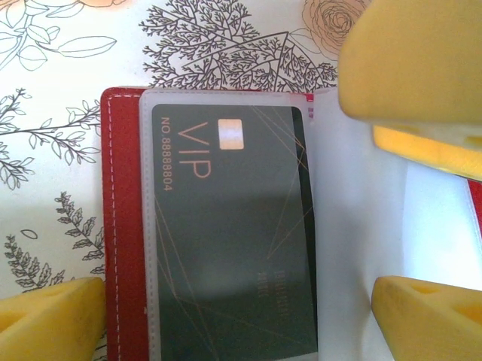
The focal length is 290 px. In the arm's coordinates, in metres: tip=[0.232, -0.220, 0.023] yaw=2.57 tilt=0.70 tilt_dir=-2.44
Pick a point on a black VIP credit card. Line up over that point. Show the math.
Black VIP credit card: pixel (225, 241)
Where the gripper would land: (249, 288)
Error right in the picture ~ -0.007 m
Error up in the picture ~ 0.015 m
Picture right, in the arm's axes = (cos(yaw), sin(yaw)) = (cos(2.57), sin(2.57)) = (-0.841, 0.541)
Picture up, in the arm's axes = (-sin(yaw), cos(yaw)) = (-0.541, -0.841)
Move = error right * picture right + error up * picture up = -0.007 * (-0.841, 0.541) + 0.015 * (-0.541, -0.841) = (-0.002, -0.016) m
Target = tip + move = (0.232, -0.220) + (-0.002, -0.016) = (0.230, -0.236) m
Distance to move = sqrt((-0.002)**2 + (-0.016)**2) = 0.016 m
Lined up before the move (within 0.02 m)? 0.016 < 0.02, so yes
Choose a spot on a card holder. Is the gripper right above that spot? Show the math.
Card holder: pixel (123, 225)
Where the gripper would land: (249, 288)
Error right in the picture ~ -0.039 m
Error up in the picture ~ 0.020 m
Picture right, in the arm's axes = (cos(yaw), sin(yaw)) = (cos(2.57), sin(2.57)) = (-0.841, 0.541)
Picture up, in the arm's axes = (-sin(yaw), cos(yaw)) = (-0.541, -0.841)
Move = error right * picture right + error up * picture up = -0.039 * (-0.841, 0.541) + 0.020 * (-0.541, -0.841) = (0.022, -0.038) m
Target = tip + move = (0.232, -0.220) + (0.022, -0.038) = (0.254, -0.258) m
Distance to move = sqrt(0.022**2 + (-0.038)**2) = 0.044 m
Lined up (within 0.02 m)? 0.044 >= 0.02, so no
